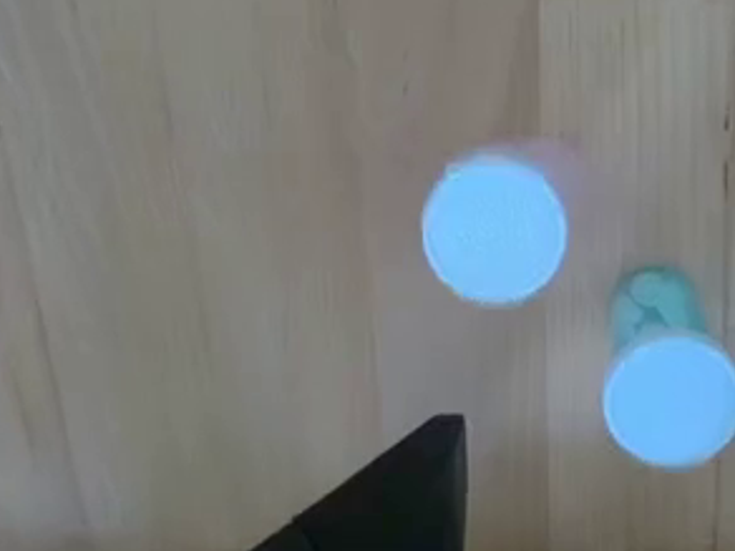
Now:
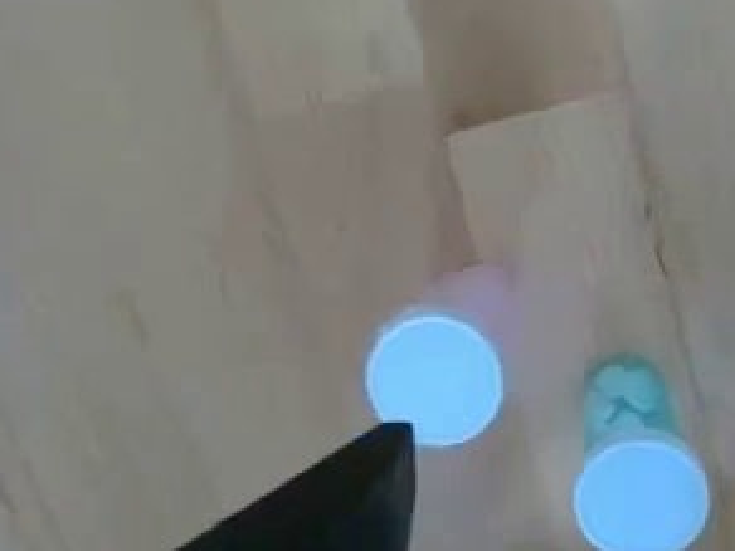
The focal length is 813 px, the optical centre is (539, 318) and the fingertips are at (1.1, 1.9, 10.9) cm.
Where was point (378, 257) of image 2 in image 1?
[440, 107]
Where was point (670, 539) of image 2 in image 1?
[694, 448]
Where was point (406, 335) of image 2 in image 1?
[479, 179]
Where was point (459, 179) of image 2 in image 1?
[542, 42]
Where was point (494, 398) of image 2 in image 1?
[552, 264]
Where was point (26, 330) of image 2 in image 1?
[48, 99]
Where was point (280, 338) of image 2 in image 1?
[320, 169]
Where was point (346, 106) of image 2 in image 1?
out of view
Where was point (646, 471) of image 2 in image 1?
[688, 374]
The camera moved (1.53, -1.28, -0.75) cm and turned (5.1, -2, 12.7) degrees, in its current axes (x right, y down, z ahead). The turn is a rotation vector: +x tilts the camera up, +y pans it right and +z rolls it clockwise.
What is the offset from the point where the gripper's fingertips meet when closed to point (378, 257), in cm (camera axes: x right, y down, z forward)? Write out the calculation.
In image 1: (440, 107)
Lens distortion: small
With the camera's turn undone = (440, 107) rotated by (-5.1, 2, -12.7) degrees = (435, 206)
Disparity in x = 435 − 378 = 57 px
Pixels from centre = 435 − 539 = -104 px
Depth = (focal length × move right − pixels from centre × move ahead) / disparity = (813 × 1.53 − (-104) × (-0.75)) / 57 = (1243.89 − 78) / 57 = 1165.89 / 57 = 20.5 cm
Right of the camera = (x − centre x) × depth / focal length = (378 − 539) × 20.5 / 813 = -4.1 cm
Down from the camera = (y − centre y) × depth / focal length = (257 − 318) × 20.5 / 813 = -1.5 cm
From the fingertips = (right, down, depth) − fingertips = (-4.1, -1.5, 20.5) − (1.1, 1.9, 10.9) = (-5.2, -3.4, 9.6) cm
Is that point where the fingertips would close? no
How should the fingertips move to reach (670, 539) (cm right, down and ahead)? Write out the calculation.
In image 1: (694, 448)
Lens distortion: small
With the camera's turn undone = (694, 448) rotated by (-5.1, 2, -12.7) degrees = (760, 483)
Disparity in x = 760 − 670 = 90 px
Pixels from centre = 760 − 539 = 221 px
Depth = (focal length × move right − pixels from centre × move ahead) / disparity = (813 × 1.53 − 221 × (-0.75)) / 90 = (1243.89 − (-165.75)) / 90 = 1409.64 / 90 = 15.7 cm
Right of the camera = (x − centre x) × depth / focal length = (670 − 539) × 15.7 / 813 = 2.5 cm
Down from the camera = (y − centre y) × depth / focal length = (539 − 318) × 15.7 / 813 = 4.3 cm
From the fingertips = (right, down, depth) − fingertips = (2.5, 4.3, 15.7) − (1.1, 1.9, 10.9) = (1.4, 2.4, 4.8) cm
Is that point where the fingertips would close? no
